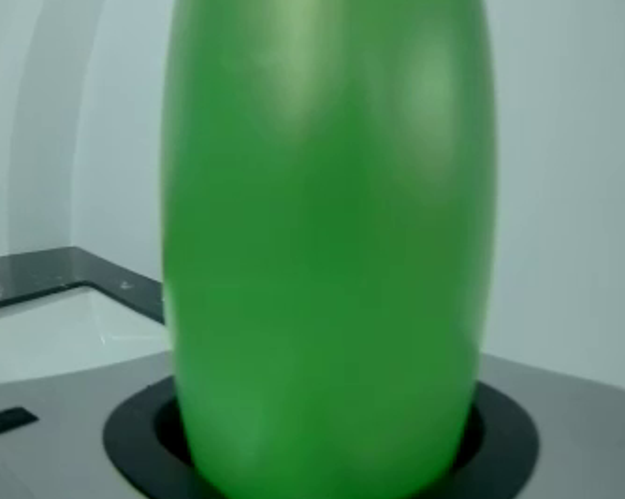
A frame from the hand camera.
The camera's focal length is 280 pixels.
camera-to-bottle near (330, 189) distance: 4.1 cm
farthest of the spot at pixel (118, 313) and the spot at pixel (92, 182): the spot at pixel (92, 182)
closest to lens, the spot at pixel (150, 352) or the spot at pixel (135, 279): the spot at pixel (150, 352)
depth to the spot at pixel (79, 324): 41.5 cm
depth at the spot at pixel (113, 303): 50.4 cm
the spot at pixel (79, 324) to the bottle near (330, 189) straight line: 56.8 cm
camera range to the spot at pixel (109, 60): 56.9 cm
